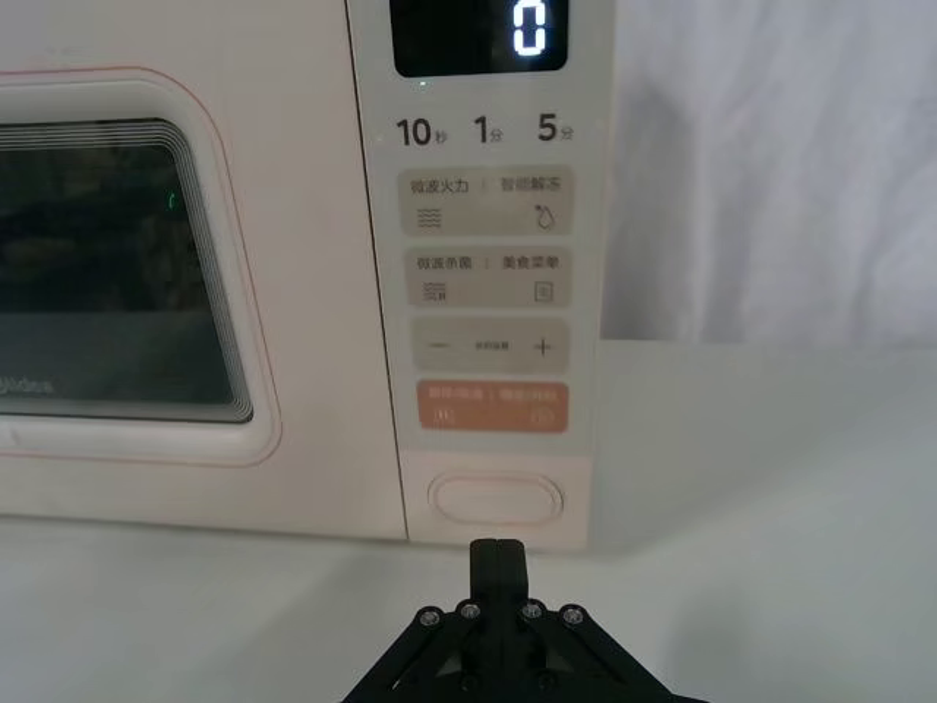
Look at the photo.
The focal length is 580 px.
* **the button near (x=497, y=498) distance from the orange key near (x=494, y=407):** 5 centimetres.
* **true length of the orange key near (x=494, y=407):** 6 centimetres.
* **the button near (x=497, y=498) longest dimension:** 6 centimetres.
